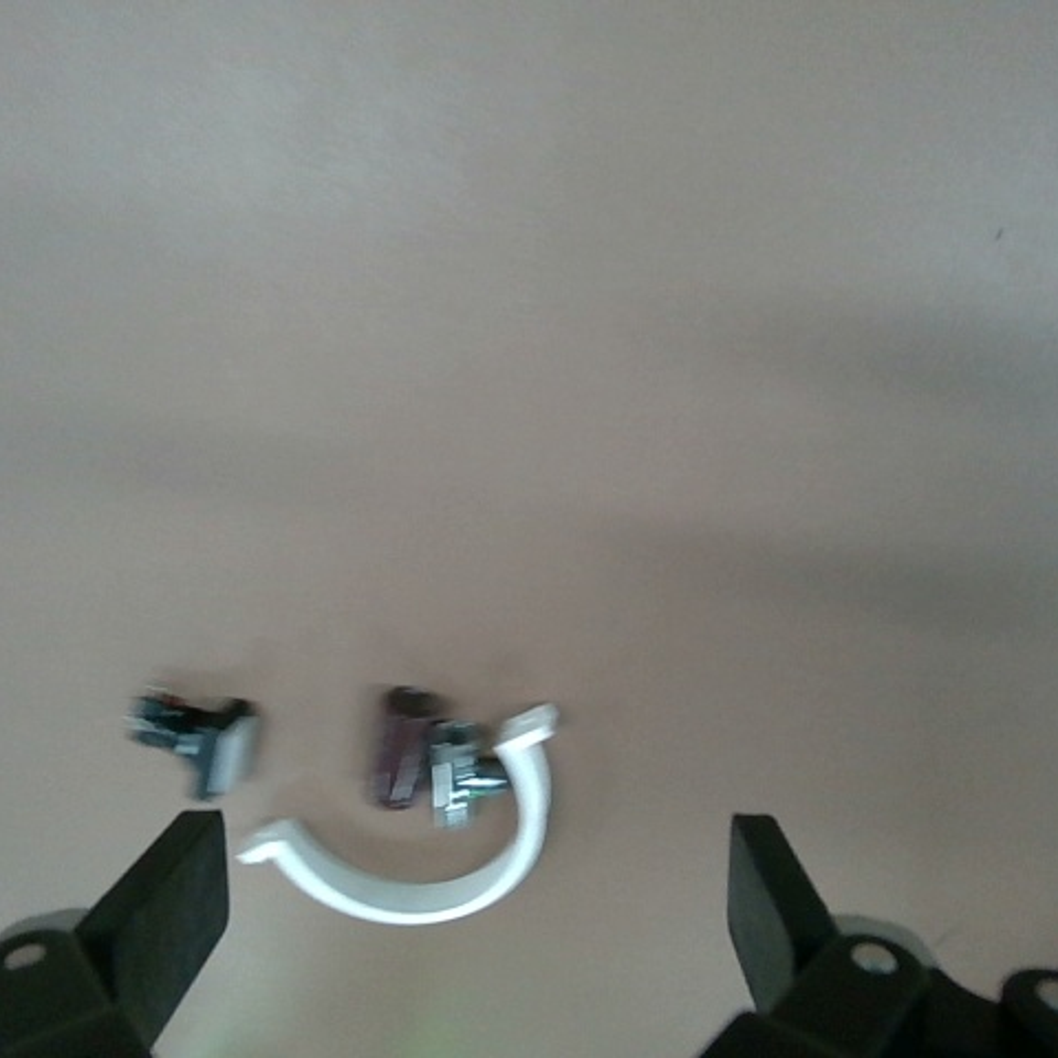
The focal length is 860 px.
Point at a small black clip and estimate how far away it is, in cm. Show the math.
Location: (197, 735)
Endpoints: (130, 738), (255, 753)
Apparent span = √((255 - 130)² + (753 - 738)²) = 126 px
True span ≈ 6.7 cm
Distance = focal length × true span / apparent span = 860 × 6.7 / 126 = 45.7 cm
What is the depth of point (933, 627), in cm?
42.1
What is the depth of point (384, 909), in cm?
49.7
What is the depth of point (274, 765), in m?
0.488
